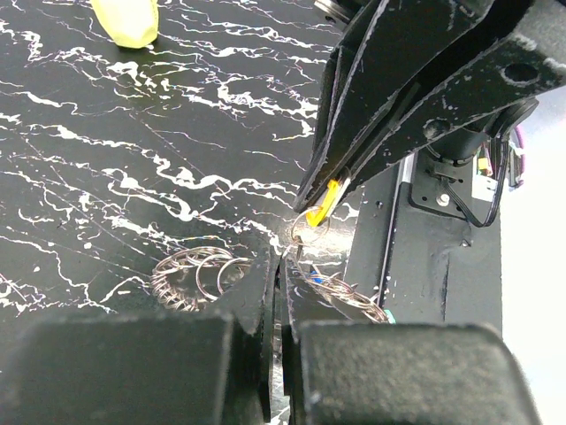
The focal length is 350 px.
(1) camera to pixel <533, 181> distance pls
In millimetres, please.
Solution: 429
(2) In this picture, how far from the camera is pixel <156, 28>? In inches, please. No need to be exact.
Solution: 19
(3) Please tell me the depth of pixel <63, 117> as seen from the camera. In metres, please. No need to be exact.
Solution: 0.42
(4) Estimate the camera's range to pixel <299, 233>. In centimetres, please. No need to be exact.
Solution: 37
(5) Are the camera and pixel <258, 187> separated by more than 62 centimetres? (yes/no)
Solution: no
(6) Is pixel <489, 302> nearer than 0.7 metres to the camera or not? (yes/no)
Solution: yes
